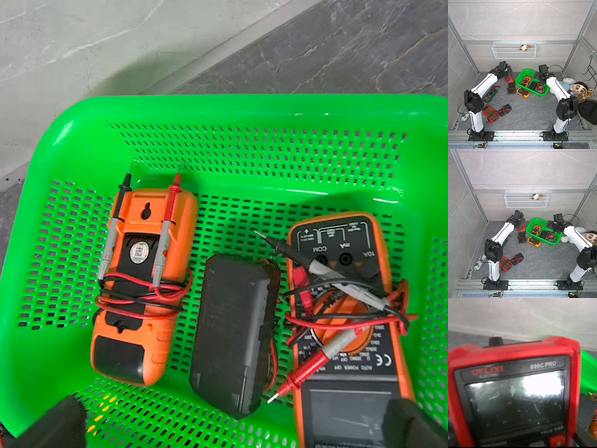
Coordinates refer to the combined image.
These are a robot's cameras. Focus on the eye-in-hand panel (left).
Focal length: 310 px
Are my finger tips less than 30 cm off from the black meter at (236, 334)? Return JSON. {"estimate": true}
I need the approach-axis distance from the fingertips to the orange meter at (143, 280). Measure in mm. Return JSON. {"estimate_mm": 170}
